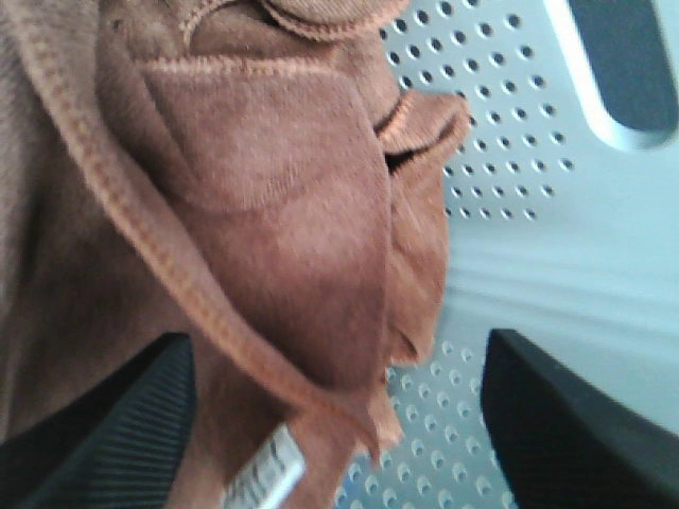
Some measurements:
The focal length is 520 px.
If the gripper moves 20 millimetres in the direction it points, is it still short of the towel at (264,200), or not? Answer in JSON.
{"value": true}
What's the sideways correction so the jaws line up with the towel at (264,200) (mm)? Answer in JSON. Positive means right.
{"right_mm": -21}
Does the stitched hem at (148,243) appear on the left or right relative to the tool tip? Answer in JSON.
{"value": "left"}
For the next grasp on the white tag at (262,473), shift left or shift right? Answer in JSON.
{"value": "left"}
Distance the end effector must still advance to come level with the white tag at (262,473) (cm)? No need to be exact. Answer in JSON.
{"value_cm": 1}
